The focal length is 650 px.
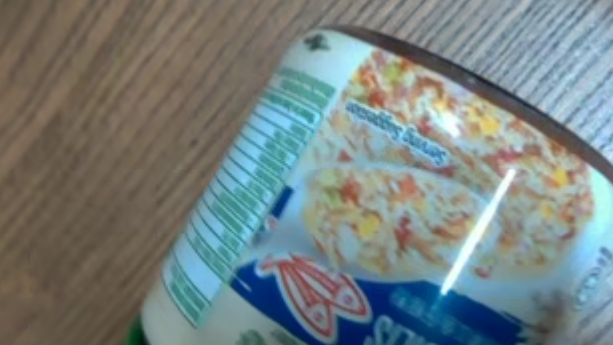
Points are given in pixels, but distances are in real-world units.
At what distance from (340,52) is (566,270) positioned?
44 millimetres

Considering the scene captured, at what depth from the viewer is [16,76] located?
0.190 meters

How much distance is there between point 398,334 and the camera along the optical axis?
84 millimetres

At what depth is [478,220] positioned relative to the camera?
3.31 inches

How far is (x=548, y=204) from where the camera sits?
84 millimetres

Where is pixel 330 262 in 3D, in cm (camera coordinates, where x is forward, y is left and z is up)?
(8.7, -0.3, -1.2)

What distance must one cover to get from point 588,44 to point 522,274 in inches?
3.23

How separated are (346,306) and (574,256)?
3.1 centimetres

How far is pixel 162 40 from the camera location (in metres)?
0.177

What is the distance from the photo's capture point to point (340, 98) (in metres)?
0.092

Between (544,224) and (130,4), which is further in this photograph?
(130,4)

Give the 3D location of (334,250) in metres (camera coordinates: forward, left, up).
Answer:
(0.088, -0.004, -0.010)

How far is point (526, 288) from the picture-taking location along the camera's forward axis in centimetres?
8.5

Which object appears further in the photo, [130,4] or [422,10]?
[130,4]

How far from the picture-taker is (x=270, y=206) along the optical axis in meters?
0.094

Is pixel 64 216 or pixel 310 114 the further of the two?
pixel 64 216

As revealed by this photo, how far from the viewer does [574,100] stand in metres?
0.144

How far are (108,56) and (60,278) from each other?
6.2 cm

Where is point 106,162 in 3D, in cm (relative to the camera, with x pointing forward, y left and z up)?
(17.8, 5.4, 0.3)

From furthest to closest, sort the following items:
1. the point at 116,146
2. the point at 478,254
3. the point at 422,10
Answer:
1. the point at 116,146
2. the point at 422,10
3. the point at 478,254

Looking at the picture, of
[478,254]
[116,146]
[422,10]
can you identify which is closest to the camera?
[478,254]
